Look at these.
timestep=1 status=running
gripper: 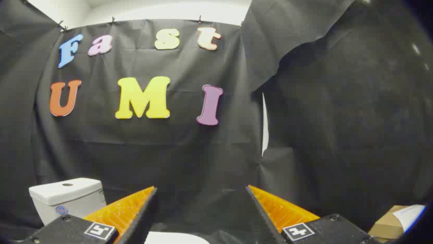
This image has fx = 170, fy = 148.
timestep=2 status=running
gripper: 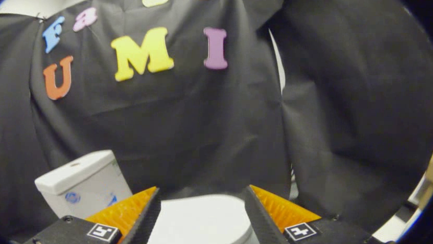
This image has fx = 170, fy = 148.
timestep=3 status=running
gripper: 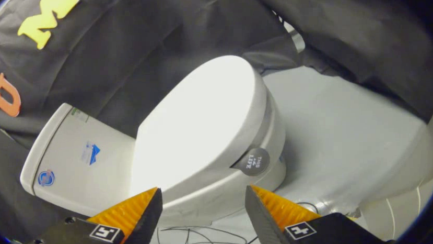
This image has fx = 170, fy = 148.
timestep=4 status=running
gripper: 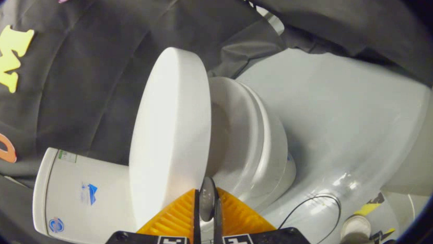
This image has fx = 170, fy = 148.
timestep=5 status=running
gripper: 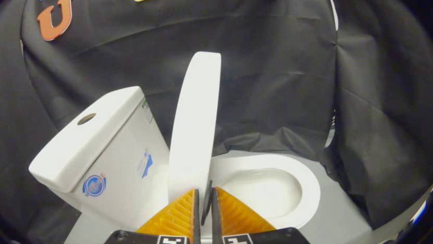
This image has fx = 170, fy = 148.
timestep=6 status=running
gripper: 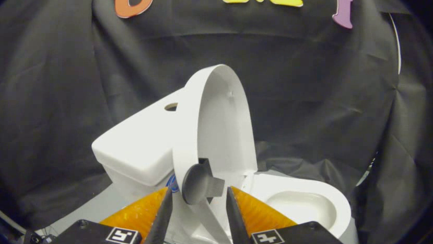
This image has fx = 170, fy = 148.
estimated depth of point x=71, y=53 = 28.1 inches
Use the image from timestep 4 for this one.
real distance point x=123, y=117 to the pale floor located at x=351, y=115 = 40.7 inches
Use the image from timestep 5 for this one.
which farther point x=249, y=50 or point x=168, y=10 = point x=249, y=50
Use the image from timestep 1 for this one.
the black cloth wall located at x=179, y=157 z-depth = 43.4 inches
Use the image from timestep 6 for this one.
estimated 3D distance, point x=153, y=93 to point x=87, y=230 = 39.8 inches
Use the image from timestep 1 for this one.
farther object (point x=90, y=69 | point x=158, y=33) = point x=158, y=33
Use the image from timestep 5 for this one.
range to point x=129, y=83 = 30.0 inches
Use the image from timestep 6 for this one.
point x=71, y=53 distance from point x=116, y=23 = 14.5 inches
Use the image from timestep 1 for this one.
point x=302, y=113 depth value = 32.9 inches
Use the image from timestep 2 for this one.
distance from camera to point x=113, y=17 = 33.3 inches
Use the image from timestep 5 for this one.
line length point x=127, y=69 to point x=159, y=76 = 6.5 inches
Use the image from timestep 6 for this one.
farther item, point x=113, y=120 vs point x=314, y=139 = point x=113, y=120
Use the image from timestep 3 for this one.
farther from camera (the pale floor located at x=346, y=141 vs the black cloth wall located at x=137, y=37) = the black cloth wall
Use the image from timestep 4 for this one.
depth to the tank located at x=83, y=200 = 12.6 inches
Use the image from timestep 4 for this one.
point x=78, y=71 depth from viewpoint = 22.3 inches
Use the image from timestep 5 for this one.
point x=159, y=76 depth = 30.1 inches
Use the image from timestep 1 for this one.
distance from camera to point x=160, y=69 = 45.3 inches
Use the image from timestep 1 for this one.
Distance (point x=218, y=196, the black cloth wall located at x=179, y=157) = 16.6 inches
